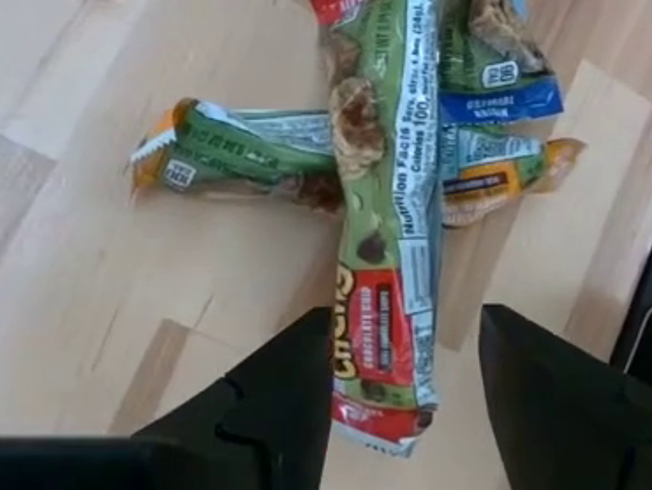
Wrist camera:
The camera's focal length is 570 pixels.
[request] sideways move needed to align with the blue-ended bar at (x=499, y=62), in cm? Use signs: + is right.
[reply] 3.1
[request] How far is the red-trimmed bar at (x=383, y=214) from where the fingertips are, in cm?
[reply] 3.8
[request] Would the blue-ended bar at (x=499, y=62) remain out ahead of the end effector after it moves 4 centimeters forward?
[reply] yes
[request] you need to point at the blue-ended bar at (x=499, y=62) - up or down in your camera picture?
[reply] up
